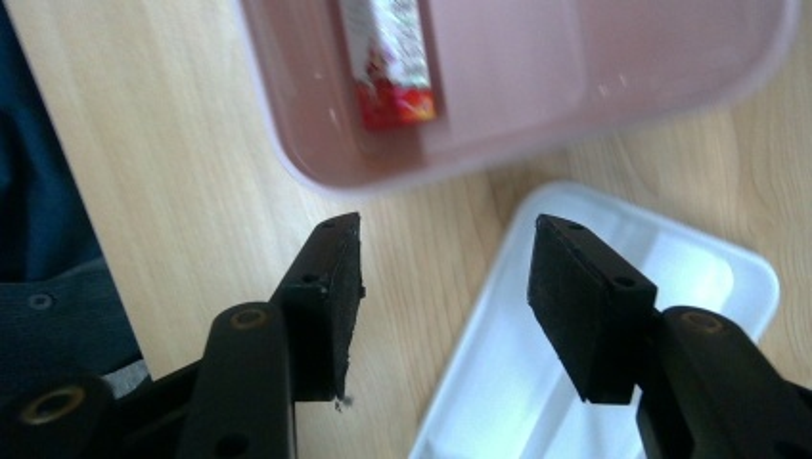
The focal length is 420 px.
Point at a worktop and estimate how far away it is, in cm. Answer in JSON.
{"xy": [154, 161], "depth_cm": 25.8}
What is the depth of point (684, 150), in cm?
25.1
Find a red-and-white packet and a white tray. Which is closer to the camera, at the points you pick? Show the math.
Red-and-white packet: pixel (391, 64), depth ≈ 21.8 cm
White tray: pixel (673, 259), depth ≈ 26.4 cm
Comparison: 21.8 < 26.4
Closer: red-and-white packet
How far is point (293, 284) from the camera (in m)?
0.073
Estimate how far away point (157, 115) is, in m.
0.253
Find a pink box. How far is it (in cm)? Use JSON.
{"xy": [537, 106], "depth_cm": 24.8}
